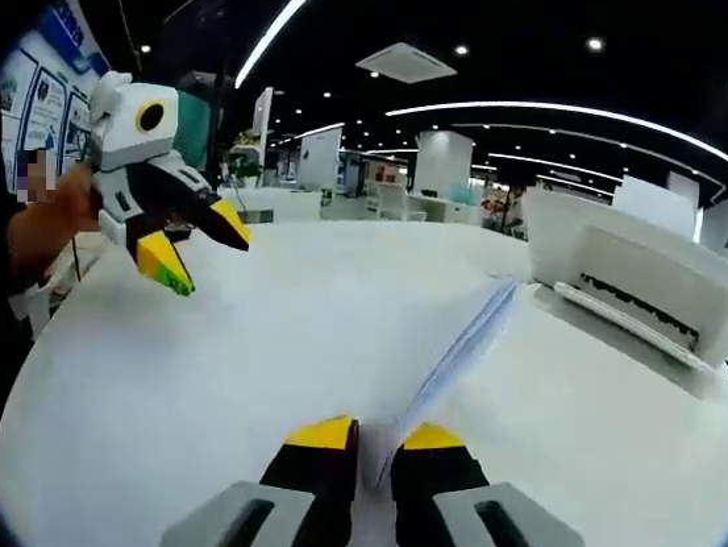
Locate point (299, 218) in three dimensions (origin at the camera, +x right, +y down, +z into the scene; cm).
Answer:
(-48.7, -42.1, 203.3)

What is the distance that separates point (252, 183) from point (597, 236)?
128.29 inches

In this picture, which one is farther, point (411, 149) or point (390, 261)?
point (411, 149)

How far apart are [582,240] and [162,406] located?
461mm

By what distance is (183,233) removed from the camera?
0.425 meters

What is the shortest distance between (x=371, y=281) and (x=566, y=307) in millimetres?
264

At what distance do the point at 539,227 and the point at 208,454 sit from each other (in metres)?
0.445

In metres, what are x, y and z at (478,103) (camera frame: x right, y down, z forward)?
(1.785, -2.769, 3.567)

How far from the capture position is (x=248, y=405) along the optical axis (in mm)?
122

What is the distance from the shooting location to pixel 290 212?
1988mm

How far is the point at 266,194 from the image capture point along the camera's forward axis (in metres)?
1.876

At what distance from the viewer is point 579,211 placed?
27.7 cm

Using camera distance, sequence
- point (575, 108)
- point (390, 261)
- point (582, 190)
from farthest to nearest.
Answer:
point (582, 190)
point (575, 108)
point (390, 261)

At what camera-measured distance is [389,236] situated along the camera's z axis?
0.580 m

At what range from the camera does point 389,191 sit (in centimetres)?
347.8

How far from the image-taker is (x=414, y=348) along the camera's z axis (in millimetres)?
190

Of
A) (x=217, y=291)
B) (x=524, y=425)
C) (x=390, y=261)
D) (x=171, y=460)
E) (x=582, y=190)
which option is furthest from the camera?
(x=582, y=190)

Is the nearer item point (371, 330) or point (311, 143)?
point (371, 330)

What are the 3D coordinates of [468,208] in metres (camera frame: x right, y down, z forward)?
(1.356, -0.868, 3.408)

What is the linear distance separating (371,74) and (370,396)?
440.9 cm

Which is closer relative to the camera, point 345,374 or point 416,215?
point 345,374

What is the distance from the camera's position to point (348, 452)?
73 millimetres

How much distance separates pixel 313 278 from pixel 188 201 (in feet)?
0.522
